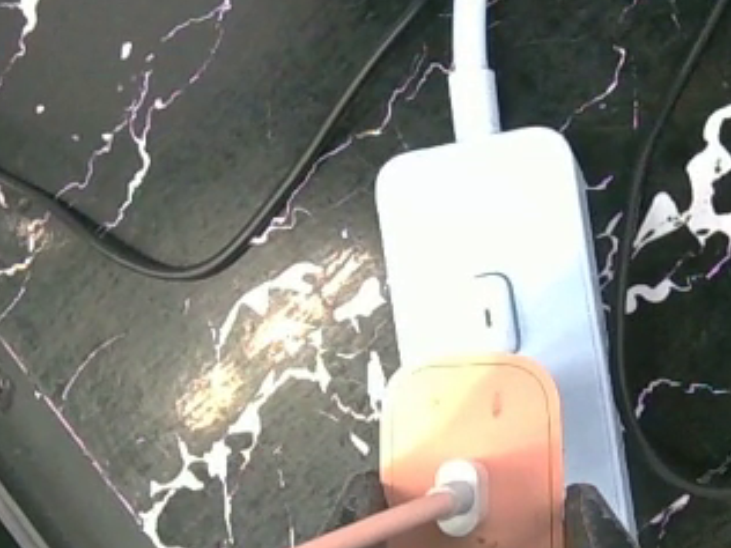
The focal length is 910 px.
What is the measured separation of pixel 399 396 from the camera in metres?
0.137

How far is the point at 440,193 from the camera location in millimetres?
196

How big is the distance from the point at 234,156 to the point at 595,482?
0.412ft

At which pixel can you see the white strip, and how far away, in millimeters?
(498, 216), 191 millimeters

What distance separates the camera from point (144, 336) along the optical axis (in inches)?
9.91

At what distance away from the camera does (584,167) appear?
213 millimetres

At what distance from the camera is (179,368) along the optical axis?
24.8 cm

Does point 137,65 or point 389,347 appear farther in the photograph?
point 137,65

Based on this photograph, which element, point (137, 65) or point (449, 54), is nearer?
point (449, 54)

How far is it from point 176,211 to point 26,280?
0.050m

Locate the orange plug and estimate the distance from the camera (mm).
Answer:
[486, 426], 133 mm

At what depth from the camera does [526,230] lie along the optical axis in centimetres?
18.9

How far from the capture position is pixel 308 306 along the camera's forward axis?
235 millimetres

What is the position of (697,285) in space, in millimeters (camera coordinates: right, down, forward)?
(76, 2, 202)

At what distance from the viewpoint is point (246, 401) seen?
9.46 inches

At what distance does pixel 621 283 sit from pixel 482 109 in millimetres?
49

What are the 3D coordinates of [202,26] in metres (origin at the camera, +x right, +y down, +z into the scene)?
(-0.041, -0.063, 0.250)

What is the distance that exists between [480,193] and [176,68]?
100 mm

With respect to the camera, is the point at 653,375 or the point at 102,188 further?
the point at 102,188
